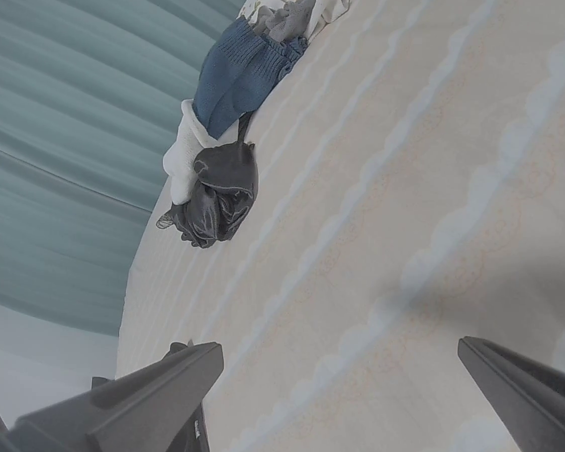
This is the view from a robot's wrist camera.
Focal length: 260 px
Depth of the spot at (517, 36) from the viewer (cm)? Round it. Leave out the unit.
9

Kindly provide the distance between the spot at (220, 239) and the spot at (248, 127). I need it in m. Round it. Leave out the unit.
0.22

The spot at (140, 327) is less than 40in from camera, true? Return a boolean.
True

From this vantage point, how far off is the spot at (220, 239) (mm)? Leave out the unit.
342

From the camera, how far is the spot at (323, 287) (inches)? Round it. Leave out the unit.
7

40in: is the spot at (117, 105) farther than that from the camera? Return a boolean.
True

